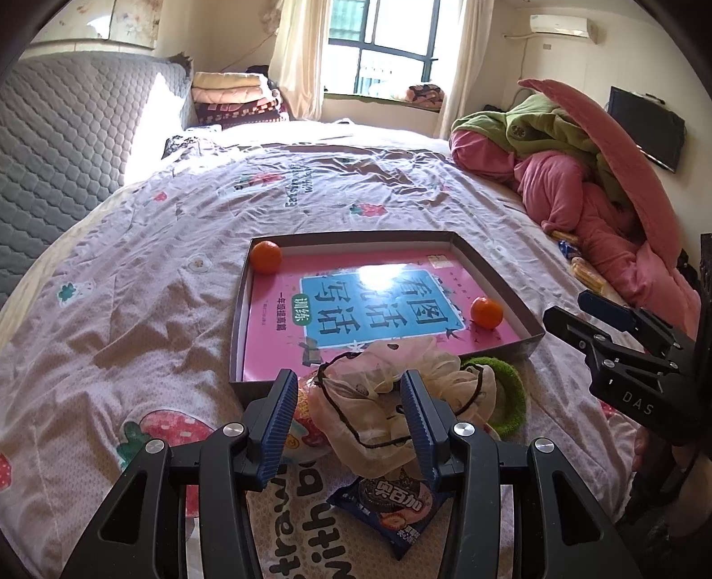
depth of point (280,311)
a: 4 in b: 11 in c: 20 in d: 6 in
b
Let me know the depth of point (588,286).
a: 16 in b: 10 in
a
quick check: point (466,187) or point (460,169) closer to cam?
a: point (466,187) b: point (460,169)
a
Need to know if point (172,109) is further from the camera than point (212,243).
a: No b: Yes
b
i need the depth for point (482,210)
a: 51 in b: 11 in c: 23 in
c
